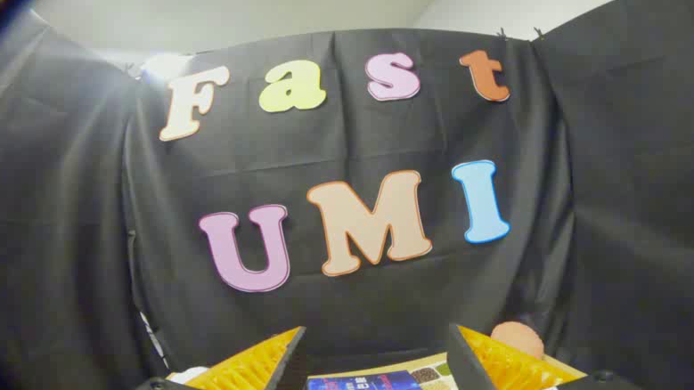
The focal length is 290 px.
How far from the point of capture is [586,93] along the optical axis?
2.363 feet

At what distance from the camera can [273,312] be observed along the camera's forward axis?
0.857m

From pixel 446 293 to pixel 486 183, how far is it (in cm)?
44.6

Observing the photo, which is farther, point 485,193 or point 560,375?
point 485,193

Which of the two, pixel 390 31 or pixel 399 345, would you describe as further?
pixel 390 31

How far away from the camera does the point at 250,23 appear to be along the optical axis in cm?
194.7

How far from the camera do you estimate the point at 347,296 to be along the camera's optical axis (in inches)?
34.08

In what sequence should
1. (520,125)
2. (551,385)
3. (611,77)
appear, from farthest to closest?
(520,125) → (611,77) → (551,385)

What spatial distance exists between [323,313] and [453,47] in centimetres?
125.9

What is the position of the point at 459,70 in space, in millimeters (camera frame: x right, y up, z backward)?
(420, 572, -994)

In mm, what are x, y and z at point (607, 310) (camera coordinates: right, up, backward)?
(829, -416, -586)

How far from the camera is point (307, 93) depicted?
97.5 centimetres

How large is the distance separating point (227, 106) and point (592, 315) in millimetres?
1545

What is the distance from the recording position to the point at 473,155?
93.5 cm

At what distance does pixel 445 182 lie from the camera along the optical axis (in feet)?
3.034

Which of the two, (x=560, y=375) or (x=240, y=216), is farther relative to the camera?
(x=240, y=216)

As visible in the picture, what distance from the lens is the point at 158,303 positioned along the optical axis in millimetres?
833

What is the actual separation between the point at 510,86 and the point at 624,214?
0.707 metres

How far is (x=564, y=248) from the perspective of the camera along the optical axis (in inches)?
30.79

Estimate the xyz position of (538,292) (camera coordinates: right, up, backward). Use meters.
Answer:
(0.657, -0.382, -0.800)

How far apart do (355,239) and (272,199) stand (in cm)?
30.0

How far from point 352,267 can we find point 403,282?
0.564 ft

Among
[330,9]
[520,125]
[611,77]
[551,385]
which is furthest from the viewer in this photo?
[330,9]
